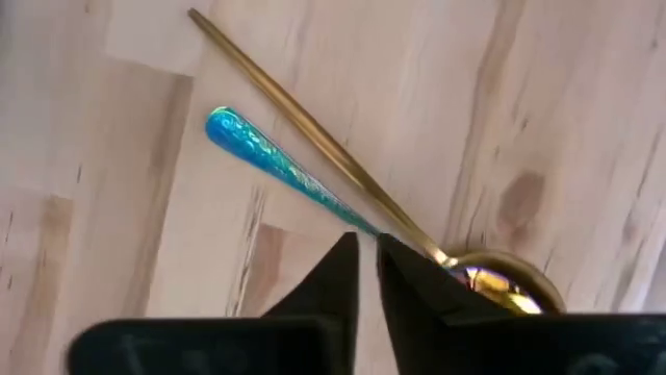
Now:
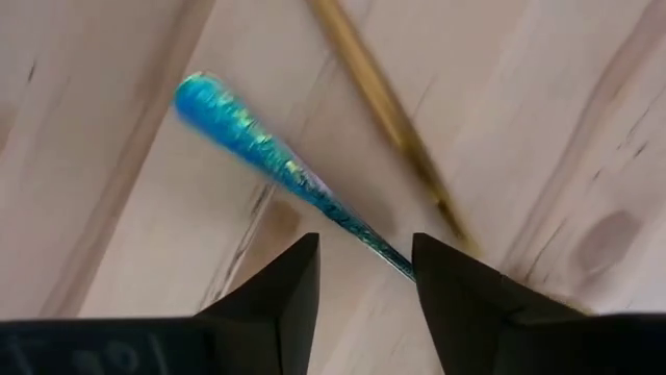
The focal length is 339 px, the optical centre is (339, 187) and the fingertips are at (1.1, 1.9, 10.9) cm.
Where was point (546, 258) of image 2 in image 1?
[479, 221]
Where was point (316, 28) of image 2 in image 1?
[263, 98]
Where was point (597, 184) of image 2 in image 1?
[500, 157]
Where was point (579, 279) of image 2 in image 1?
[509, 232]
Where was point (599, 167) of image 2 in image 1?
[497, 143]
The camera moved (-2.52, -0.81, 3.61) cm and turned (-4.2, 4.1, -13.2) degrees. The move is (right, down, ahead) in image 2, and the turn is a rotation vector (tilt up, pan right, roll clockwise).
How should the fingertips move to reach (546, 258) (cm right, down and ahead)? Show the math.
Match in image 1: (479, 221)
Lens distortion: small
Without the rotation = (479, 221) rotated by (4.2, -4.1, 13.2) degrees = (442, 223)
Disparity in x = 442 - 546 = -104 px
Pixels from centre = 442 - 339 = 103 px
Depth = (focal length * move right - pixels from centre * move ahead) / disparity = (339 * (-2.52) - 103 * 3.61) / (-104) = (-854.28 - 371.83) / (-104) = -1226.11 / (-104) = 11.8 cm
Right of the camera = (x - centre x) * depth / focal length = (546 - 339) * 11.8 / 339 = 7.2 cm
Down from the camera = (y - centre y) * depth / focal length = (258 - 187) * 11.8 / 339 = 2.5 cm
From the fingertips = (right, down, depth) - fingertips = (7.2, 2.5, 11.8) - (1.1, 1.9, 10.9) = (6.1, 0.6, 0.9) cm
Would closing now pinch that exact spot? no
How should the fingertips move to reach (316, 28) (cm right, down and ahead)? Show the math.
Match in image 1: (263, 98)
Lens distortion: small
Without the rotation = (263, 98) rotated by (4.2, -4.1, 13.2) degrees = (261, 51)
Disparity in x = 261 - 316 = -55 px
Pixels from centre = 261 - 339 = -78 px
Depth = (focal length * move right - pixels from centre * move ahead) / disparity = (339 * (-2.52) - (-78) * 3.61) / (-55) = (-854.28 - (-281.58)) / (-55) = -572.7 / (-55) = 10.4 cm
Right of the camera = (x - centre x) * depth / focal length = (316 - 339) * 10.4 / 339 = -0.7 cm
Down from the camera = (y - centre y) * depth / focal length = (28 - 187) * 10.4 / 339 = -4.9 cm
From the fingertips = (right, down, depth) - fingertips = (-0.7, -4.9, 10.4) - (1.1, 1.9, 10.9) = (-1.8, -6.8, -0.5) cm
Would closing now pinch that exact spot? no
